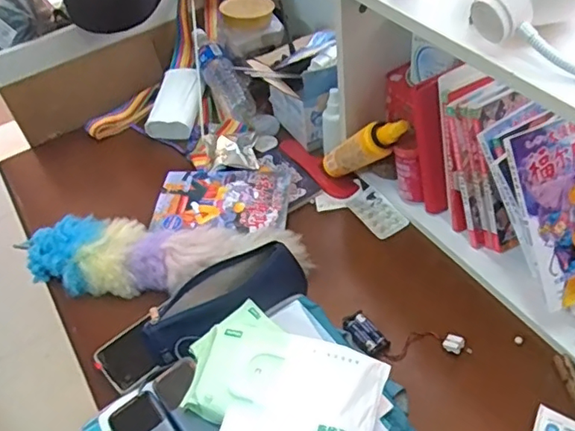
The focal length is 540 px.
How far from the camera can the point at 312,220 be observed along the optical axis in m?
0.844

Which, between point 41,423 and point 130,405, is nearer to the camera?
point 130,405

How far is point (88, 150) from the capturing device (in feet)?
3.349

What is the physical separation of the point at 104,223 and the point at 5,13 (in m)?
0.385

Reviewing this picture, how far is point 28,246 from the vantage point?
834 mm

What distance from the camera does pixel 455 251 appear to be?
0.766 metres

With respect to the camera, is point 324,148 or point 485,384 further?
point 324,148

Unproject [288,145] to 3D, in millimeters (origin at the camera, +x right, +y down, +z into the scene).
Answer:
(1, -122, 951)

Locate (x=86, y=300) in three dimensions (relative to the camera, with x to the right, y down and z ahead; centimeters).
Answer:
(-28.9, 12.3, 78.6)

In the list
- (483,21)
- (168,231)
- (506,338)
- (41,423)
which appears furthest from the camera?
(41,423)

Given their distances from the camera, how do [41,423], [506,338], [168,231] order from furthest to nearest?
[41,423] → [168,231] → [506,338]

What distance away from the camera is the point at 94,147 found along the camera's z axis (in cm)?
102.0

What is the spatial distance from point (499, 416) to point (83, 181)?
0.805 m

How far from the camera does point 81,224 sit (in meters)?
0.825

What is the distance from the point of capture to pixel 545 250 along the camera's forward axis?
0.614 m

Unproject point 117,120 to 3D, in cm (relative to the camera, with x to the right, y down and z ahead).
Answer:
(-32.4, -18.1, 103.7)

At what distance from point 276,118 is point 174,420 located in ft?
1.977

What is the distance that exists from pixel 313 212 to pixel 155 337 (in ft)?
1.098

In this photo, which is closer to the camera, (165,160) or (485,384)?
(485,384)

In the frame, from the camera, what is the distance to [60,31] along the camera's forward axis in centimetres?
94.6

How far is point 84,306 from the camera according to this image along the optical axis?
0.785 meters

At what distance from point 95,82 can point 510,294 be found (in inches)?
31.81

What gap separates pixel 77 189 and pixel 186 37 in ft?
1.163
